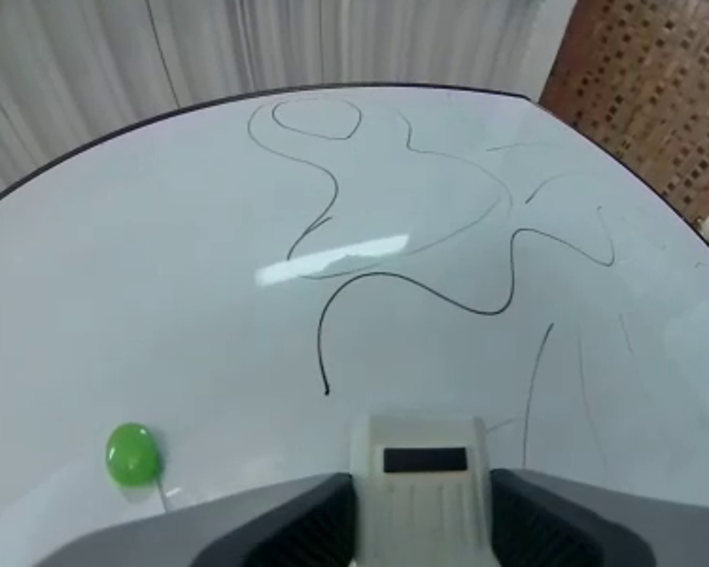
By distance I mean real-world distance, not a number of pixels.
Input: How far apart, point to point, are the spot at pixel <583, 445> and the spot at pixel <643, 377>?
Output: 9.3 centimetres
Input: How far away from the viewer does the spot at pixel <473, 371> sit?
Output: 14.6 centimetres
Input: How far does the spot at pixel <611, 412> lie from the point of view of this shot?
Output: 12.3 centimetres
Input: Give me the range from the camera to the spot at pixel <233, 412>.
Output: 13.2 centimetres
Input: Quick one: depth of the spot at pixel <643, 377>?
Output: 13.7 centimetres
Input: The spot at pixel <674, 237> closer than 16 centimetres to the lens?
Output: no
